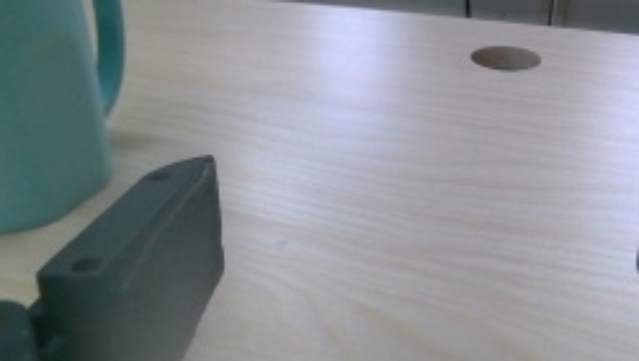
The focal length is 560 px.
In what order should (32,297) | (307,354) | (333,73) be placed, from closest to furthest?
(307,354) < (32,297) < (333,73)

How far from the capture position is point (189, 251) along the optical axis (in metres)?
0.088

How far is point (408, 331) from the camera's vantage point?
0.186 metres

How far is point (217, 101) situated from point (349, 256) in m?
0.172

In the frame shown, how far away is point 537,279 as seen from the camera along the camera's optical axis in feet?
0.654

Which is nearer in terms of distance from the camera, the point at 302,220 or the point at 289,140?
the point at 302,220

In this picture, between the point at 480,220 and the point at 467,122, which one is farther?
the point at 467,122

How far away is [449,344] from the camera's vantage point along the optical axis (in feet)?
0.590

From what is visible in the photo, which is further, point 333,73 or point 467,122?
point 333,73

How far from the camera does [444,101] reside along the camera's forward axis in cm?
33.2

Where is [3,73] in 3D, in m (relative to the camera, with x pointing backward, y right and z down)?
(-0.215, -0.114, -0.039)

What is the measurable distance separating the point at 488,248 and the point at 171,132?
0.624 feet

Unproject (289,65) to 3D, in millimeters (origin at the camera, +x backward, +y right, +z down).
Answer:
(-397, -20, -81)

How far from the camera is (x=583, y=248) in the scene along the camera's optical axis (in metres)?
0.211

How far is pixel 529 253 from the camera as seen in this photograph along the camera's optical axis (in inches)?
8.31

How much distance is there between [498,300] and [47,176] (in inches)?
7.40

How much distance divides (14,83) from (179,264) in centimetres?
17.1

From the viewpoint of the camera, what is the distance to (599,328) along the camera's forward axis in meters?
0.178

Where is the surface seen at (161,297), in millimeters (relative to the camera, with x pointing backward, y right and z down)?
(-79, -21, 16)

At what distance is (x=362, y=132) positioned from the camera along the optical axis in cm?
30.6

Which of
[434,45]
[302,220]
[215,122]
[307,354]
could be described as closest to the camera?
[307,354]

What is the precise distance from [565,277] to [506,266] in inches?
0.85
